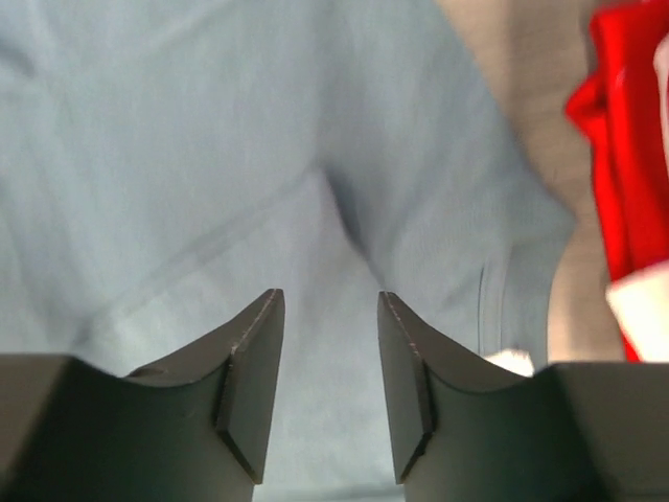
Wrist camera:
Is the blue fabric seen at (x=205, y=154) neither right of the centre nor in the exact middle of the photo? yes
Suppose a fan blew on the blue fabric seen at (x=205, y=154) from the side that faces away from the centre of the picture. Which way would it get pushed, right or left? right
